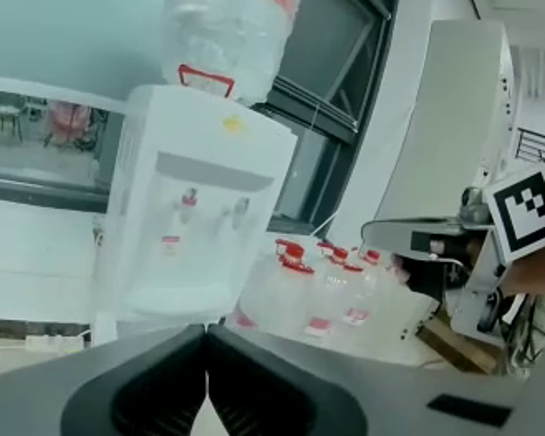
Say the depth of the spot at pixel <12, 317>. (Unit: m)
Looks like 0.48 m.
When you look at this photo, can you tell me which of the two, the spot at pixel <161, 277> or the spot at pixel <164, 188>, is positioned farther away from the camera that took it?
That would be the spot at pixel <161, 277>.
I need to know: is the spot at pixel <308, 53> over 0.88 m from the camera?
Yes.
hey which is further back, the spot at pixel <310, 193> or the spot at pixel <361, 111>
the spot at pixel <310, 193>
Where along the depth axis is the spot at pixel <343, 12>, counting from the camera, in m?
Around 1.26 m.
